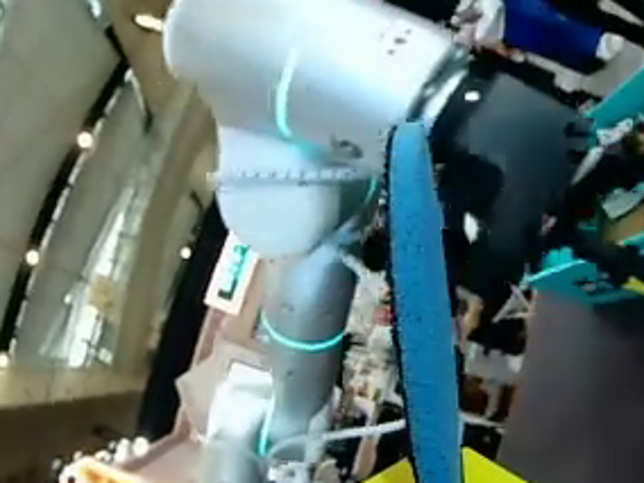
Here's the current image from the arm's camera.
Prompt: Give an estimate of the distance between point x=137, y=173 and point x=73, y=400.
A. 35.54 m B. 16.21 m C. 3.37 m D. 7.39 m
Response: C

Prompt: Tell me how much more distant point x=556, y=60 is than the insole near x=429, y=377.
A. 5.07 m B. 2.74 m
Response: B

Prompt: Roughly how far is the insole near x=429, y=377 from point x=55, y=141 in the actual scene?
A. 3.15 m B. 6.54 m
Response: B

Prompt: Who is nearer to the camera, point x=153, y=273 or point x=73, y=400?
A. point x=153, y=273 B. point x=73, y=400
Response: B

Prompt: What's the depth to point x=583, y=39?
A. 4.12 m B. 2.63 m C. 1.68 m D. 1.07 m
Response: B

Prompt: Point x=116, y=155 is how far from the camera?
A. 3.39 m B. 6.44 m
Response: B

Prompt: camera to point x=137, y=173 distance pls
A. 20.84 m B. 36.59 m C. 11.87 m D. 6.76 m
Response: D

Prompt: Give the depth of point x=55, y=141 relative to the camera.
A. 2.65 m B. 5.42 m C. 11.07 m D. 1.30 m
Response: B

